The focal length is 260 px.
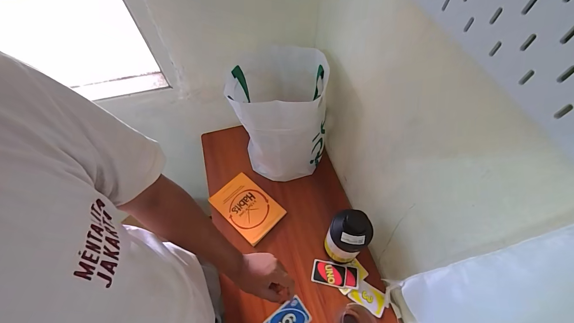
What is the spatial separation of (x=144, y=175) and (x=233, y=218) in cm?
44.2

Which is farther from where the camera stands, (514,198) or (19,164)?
(514,198)

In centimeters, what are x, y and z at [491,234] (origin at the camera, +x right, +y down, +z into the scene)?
(25.2, 9.1, 32.3)

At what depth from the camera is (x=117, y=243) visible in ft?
0.815

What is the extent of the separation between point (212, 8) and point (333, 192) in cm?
57.8

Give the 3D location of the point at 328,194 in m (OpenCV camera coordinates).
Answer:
(0.128, 0.102, 0.812)

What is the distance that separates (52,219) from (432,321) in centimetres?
54.2

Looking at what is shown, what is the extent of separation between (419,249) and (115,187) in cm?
48.2

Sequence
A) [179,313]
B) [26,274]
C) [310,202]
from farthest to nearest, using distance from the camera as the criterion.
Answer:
1. [310,202]
2. [179,313]
3. [26,274]

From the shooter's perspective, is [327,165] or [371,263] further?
[327,165]

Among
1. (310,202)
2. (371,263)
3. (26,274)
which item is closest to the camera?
(26,274)

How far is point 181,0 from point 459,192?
60.2 cm

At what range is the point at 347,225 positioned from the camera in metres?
0.547

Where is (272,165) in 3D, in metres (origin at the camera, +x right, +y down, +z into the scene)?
(-0.043, 0.011, 0.755)

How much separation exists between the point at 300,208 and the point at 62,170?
642 millimetres

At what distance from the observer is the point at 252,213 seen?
76.3 cm

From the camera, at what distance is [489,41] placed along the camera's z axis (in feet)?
0.817

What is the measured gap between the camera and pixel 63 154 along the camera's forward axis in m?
0.212

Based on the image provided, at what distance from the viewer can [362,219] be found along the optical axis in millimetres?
533

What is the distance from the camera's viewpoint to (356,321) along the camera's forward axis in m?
0.611

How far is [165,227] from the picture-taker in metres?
0.437

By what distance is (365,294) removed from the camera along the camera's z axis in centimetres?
64.9

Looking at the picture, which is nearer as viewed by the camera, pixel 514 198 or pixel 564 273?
pixel 564 273
